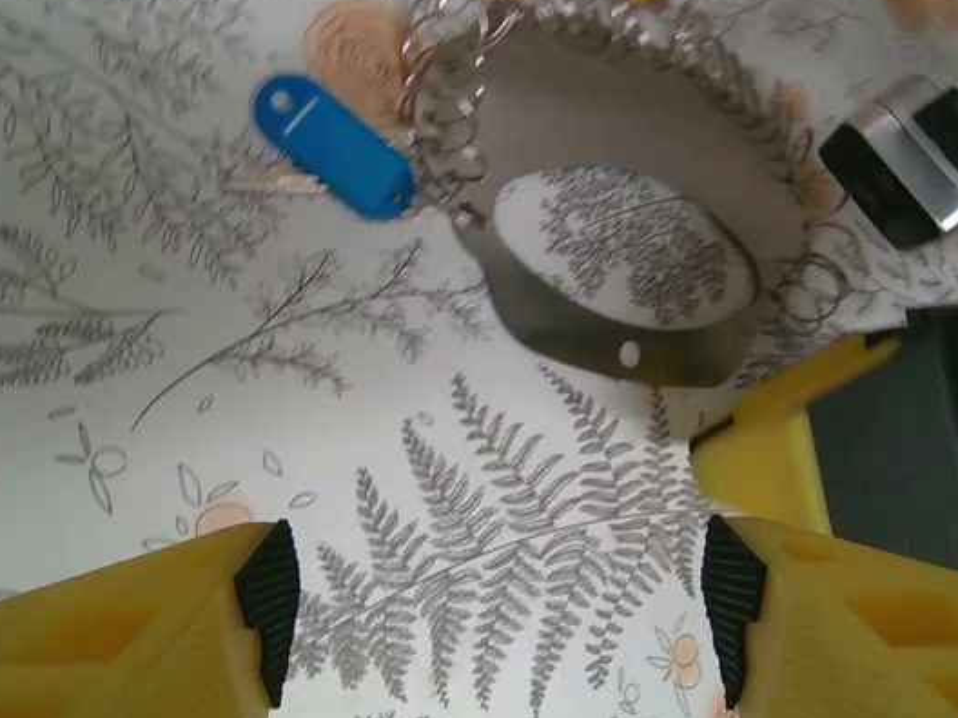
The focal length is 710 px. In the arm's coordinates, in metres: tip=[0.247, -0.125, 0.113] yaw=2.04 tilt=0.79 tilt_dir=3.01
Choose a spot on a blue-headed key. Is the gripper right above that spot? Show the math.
Blue-headed key: pixel (305, 124)
Spot straight below the gripper: (303, 490)
Error right in the image ≈ -0.004 m
Error up in the image ≈ 0.095 m
Image right, in the arm's axes = (cos(yaw), sin(yaw)) = (cos(2.04), sin(2.04)) = (-0.452, 0.892)
Image up, in the arm's axes = (-sin(yaw), cos(yaw)) = (-0.892, -0.452)
Move = error right * image right + error up * image up = -0.004 * (-0.452, 0.892) + 0.095 * (-0.892, -0.452) = (-0.083, -0.047) m
New position = tip + move = (0.247, -0.125) + (-0.083, -0.047) = (0.164, -0.172) m
Distance to move = sqrt((-0.083)^2 + (-0.047)^2) = 0.095 m
Lined up (within 0.02 m)? 0.095 >= 0.02, so no
